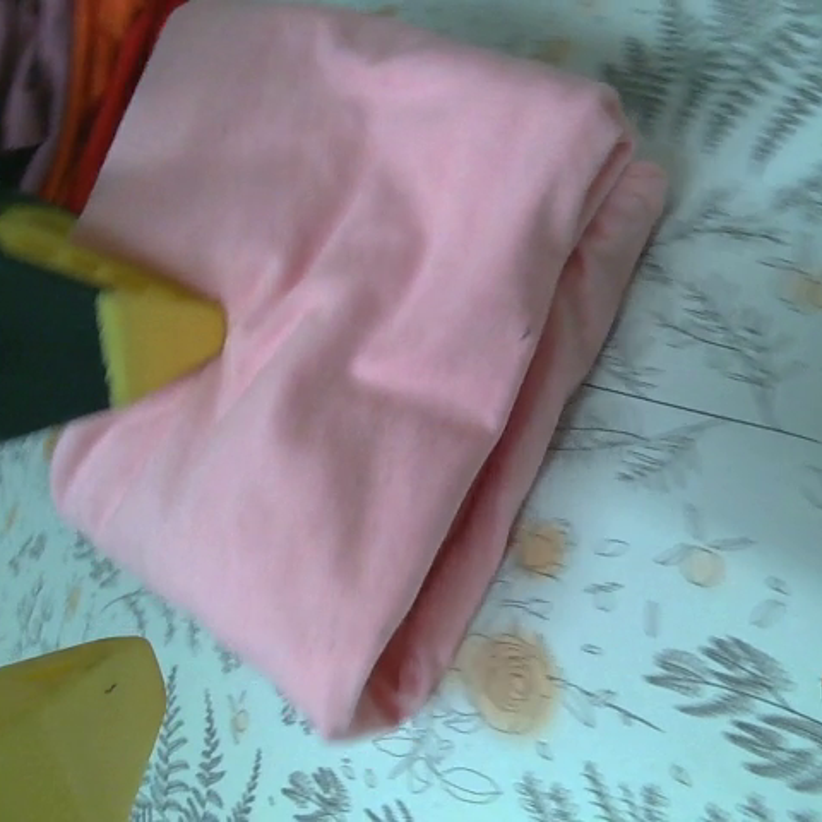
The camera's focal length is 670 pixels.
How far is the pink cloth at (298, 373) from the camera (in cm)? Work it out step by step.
True size ≈ 17.7 cm
Endpoints: (191, 610), (448, 44)
Size in the image = √((448 - 191)² + (610 - 44)²) = 622 px
Distance = focal length × true size / size in the image = 670 × 17.7 / 622 = 19.1 cm
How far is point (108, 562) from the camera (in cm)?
35.4
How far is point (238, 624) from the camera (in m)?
0.18
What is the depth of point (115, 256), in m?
0.20
